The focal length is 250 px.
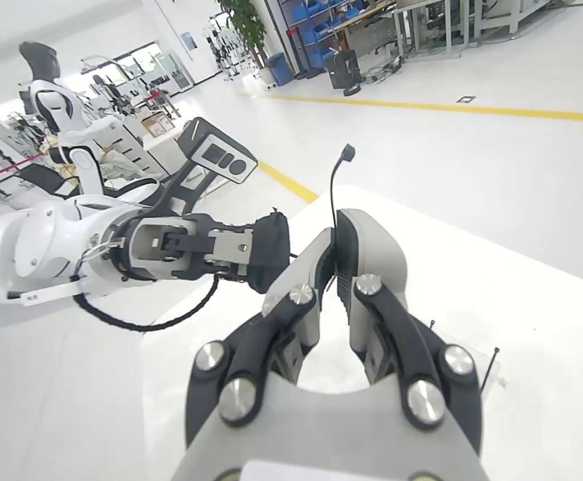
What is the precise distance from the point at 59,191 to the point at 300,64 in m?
3.882

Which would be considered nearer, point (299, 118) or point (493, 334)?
point (493, 334)

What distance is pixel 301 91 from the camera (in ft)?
13.394

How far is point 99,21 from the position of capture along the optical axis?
5227mm

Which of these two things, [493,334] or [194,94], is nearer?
[493,334]

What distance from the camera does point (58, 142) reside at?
89.47 inches

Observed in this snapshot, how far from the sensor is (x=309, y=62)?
4201mm

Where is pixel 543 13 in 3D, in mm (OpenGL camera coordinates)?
(2968, 2699, -2278)

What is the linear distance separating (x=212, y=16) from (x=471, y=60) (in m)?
5.263

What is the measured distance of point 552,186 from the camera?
1028mm

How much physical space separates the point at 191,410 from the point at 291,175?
7.672 ft

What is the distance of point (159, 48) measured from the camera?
18.108 ft

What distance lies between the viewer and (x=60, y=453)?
1418 millimetres

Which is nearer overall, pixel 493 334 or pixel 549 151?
pixel 493 334

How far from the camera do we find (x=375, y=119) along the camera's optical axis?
7.706 ft

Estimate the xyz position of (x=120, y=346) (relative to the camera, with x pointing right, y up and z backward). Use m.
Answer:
(-1.019, -0.640, -1.785)

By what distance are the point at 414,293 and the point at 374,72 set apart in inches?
147.47
